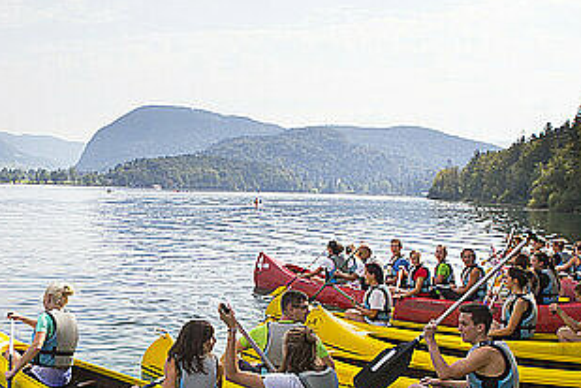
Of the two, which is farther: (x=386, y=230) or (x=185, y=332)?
(x=386, y=230)

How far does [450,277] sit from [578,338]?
20.4ft

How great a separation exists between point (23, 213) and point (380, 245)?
32624 mm

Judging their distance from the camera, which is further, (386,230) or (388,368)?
(386,230)

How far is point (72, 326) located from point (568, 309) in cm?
812

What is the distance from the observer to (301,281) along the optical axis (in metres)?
16.5

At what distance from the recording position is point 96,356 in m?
11.5

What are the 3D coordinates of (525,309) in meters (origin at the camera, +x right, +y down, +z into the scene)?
(2.94, 1.49, 9.41)

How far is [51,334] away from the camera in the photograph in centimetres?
757

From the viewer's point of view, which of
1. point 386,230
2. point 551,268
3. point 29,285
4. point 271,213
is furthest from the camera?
point 271,213

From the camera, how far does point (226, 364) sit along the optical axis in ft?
20.8

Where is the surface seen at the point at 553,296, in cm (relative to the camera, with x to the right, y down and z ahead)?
(438, 176, 1259)

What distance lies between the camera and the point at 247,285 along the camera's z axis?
20559 mm

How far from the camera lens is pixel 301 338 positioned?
5.25 meters

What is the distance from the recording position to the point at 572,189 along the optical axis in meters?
75.5

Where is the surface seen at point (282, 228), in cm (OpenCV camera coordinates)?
(-59, 248, 5046)

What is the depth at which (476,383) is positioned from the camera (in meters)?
6.44

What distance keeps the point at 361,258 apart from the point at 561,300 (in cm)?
396

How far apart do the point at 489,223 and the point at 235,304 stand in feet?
153

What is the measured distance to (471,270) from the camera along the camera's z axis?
567 inches

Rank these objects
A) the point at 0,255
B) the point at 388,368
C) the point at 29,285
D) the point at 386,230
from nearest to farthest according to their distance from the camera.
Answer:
the point at 388,368 → the point at 29,285 → the point at 0,255 → the point at 386,230

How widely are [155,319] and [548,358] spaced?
8.40 meters

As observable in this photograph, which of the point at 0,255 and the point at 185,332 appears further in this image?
the point at 0,255
